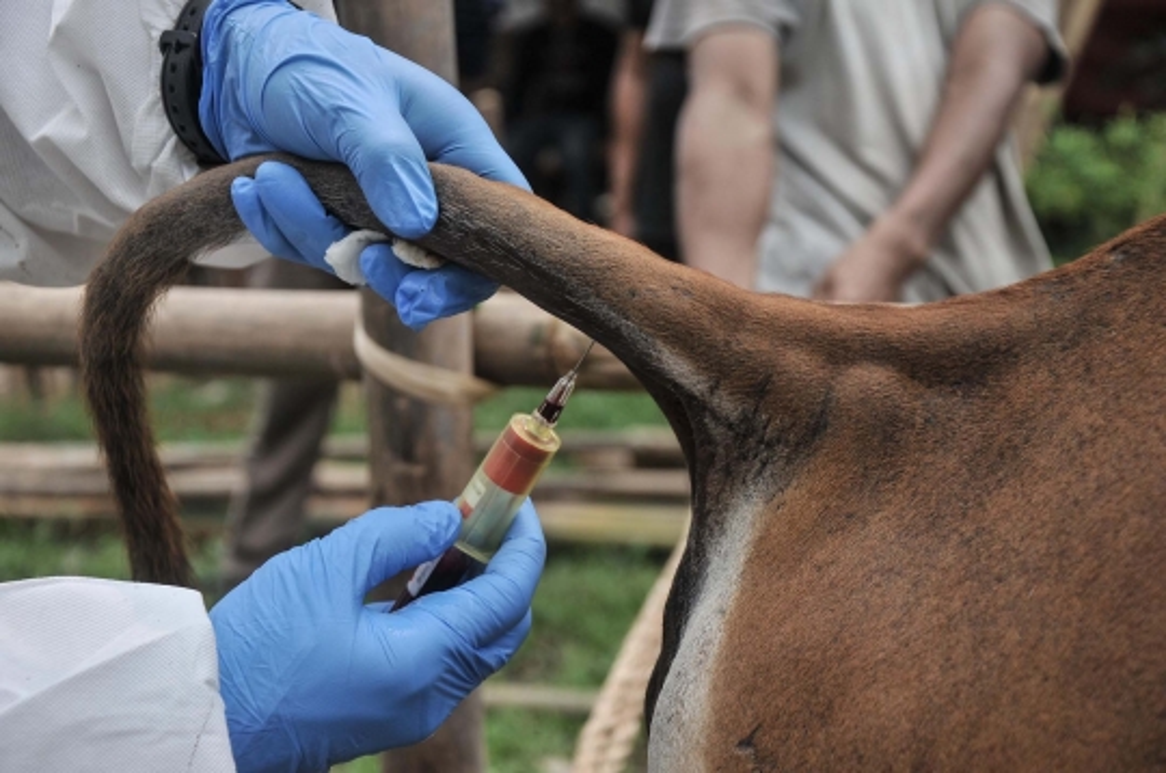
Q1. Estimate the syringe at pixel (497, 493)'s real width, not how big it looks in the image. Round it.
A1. It's about 2 cm across.

